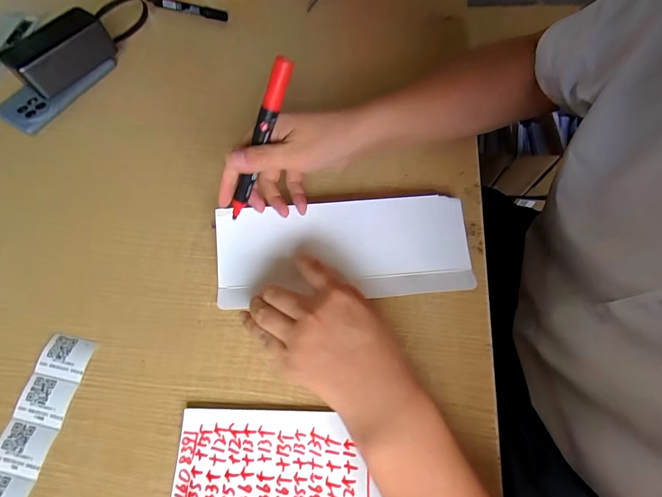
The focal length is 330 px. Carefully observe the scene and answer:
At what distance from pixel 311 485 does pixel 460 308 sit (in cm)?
22.8

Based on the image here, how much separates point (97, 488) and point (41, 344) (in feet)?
0.52

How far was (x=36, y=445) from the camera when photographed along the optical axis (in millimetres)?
313

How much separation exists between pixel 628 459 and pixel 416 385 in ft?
0.59

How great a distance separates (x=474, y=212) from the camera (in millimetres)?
407

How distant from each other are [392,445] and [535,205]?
3.801 feet

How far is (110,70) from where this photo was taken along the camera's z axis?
1.673 feet

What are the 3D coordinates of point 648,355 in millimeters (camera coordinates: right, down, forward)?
(251, 84, 261)

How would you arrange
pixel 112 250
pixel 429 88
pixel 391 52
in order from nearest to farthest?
pixel 429 88 → pixel 112 250 → pixel 391 52

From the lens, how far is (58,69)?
44.4 centimetres

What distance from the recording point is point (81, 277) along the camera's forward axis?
1.249 feet

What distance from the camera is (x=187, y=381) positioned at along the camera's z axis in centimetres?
33.6

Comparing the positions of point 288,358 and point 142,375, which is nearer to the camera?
point 288,358

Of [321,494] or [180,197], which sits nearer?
[321,494]

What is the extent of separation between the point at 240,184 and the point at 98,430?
27.6 centimetres

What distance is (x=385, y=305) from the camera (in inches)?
14.17

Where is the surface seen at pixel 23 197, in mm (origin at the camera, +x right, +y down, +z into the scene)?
(-405, -67, 432)

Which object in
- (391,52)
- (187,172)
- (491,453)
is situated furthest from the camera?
(391,52)

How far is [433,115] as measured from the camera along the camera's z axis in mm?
377

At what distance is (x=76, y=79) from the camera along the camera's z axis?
0.47 metres

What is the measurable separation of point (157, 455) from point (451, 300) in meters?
0.33

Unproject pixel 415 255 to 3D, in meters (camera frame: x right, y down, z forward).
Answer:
(0.099, 0.008, 0.385)
